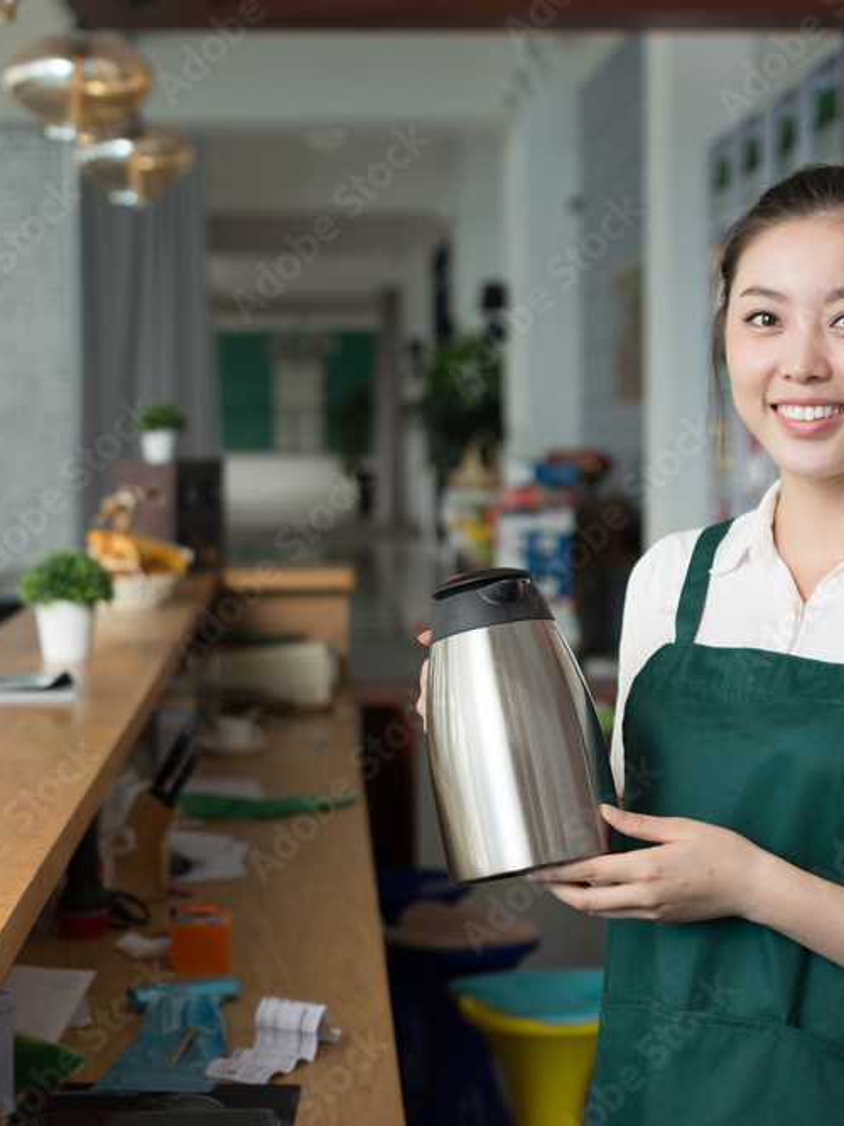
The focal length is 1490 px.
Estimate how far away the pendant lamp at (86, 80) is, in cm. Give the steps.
Opposite edges: (1, 81), (153, 81)
True size: about 34.8 cm
Size in the image = 153 - 1 = 152 px
Distance = focal length * true size / size in the image = 1490 * 34.8 / 152 = 341.1 cm
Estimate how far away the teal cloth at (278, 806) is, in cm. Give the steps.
Opposite edges: (178, 800), (354, 803)
True size: about 37.3 cm
Size in the image = sqrt((354 - 178)^2 + (803 - 800)^2) = 176 px
Distance = focal length * true size / size in the image = 1490 * 37.3 / 176 = 315.8 cm
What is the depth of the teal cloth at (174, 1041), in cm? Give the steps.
Opposite edges: (93, 1088), (235, 980)
True size: about 22.9 cm
Size in the image = sqrt((235 - 93)^2 + (1088 - 980)^2) = 178 px
Distance = focal length * true size / size in the image = 1490 * 22.9 / 178 = 191.7 cm
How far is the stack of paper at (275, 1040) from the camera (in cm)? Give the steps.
Opposite edges: (227, 1081), (317, 1003)
True size: about 15.3 cm
Size in the image = sqrt((317 - 227)^2 + (1081 - 1003)^2) = 119 px
Distance = focal length * true size / size in the image = 1490 * 15.3 / 119 = 191.6 cm
